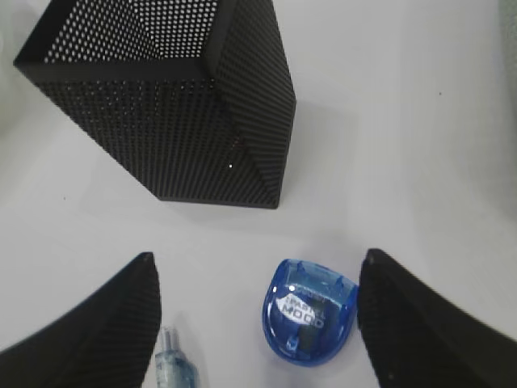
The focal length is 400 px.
1. Say whether the blue pencil sharpener is less than 0.1 m from the pincer tips.
yes
